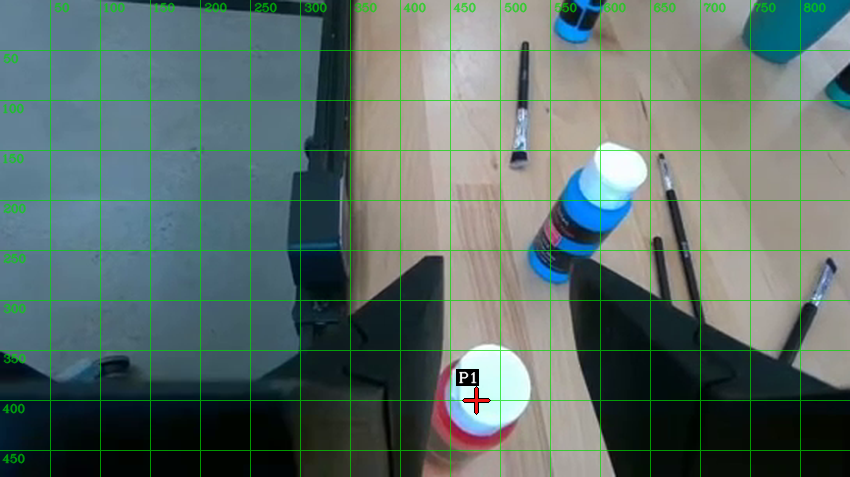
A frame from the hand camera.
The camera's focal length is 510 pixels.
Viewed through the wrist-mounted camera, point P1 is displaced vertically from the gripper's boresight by 67 millimetres down.
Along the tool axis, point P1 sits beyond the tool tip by 36 millimetres.
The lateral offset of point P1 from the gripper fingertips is 7 millimetres left.
